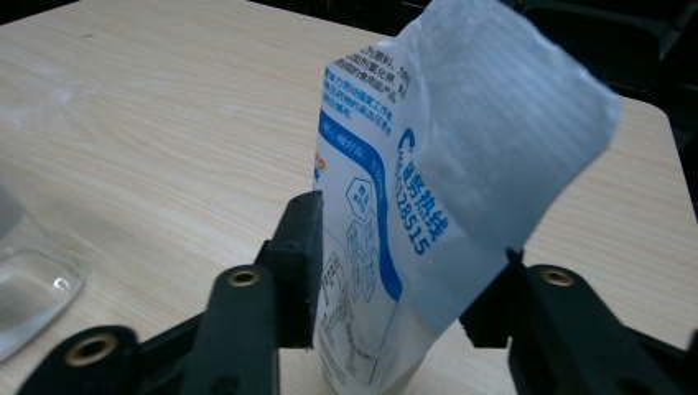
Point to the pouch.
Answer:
(395, 204)

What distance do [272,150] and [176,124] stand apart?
4.02 inches

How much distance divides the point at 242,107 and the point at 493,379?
0.319m

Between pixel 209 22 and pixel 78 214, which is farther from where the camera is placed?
pixel 209 22

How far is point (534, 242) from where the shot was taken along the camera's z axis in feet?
0.878

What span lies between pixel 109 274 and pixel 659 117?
0.553 metres

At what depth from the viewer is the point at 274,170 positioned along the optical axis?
0.306 metres

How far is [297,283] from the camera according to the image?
0.074 metres

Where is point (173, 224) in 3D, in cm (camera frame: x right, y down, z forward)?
(-12.8, 2.0, 26.1)

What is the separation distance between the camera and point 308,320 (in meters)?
0.076

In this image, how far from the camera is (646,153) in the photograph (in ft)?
1.161

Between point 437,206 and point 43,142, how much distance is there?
1.257ft

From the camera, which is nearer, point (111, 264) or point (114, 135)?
point (111, 264)

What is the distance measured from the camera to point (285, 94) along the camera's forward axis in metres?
0.387

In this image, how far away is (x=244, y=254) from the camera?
248mm

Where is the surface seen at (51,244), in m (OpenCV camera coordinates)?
(-0.204, 0.033, 0.244)

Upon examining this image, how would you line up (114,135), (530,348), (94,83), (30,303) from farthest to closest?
(94,83)
(114,135)
(30,303)
(530,348)

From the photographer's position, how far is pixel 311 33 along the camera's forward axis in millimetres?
495
